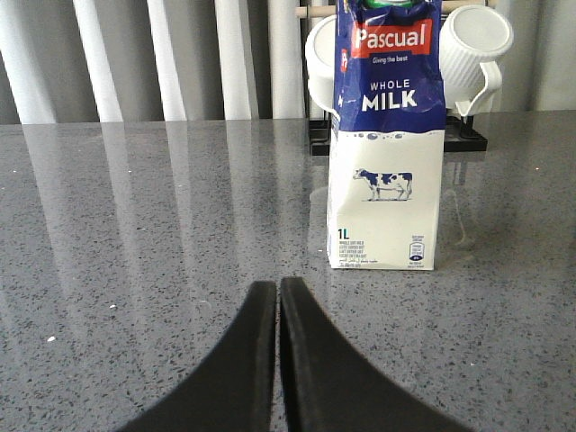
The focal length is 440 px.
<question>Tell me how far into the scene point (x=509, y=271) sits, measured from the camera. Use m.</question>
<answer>It's about 0.322 m away.</answer>
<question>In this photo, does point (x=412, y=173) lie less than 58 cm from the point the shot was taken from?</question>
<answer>yes</answer>
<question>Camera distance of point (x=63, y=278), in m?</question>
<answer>Around 0.337 m.</answer>
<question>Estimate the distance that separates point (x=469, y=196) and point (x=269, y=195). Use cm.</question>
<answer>Roughly 20.1 cm in a straight line.</answer>
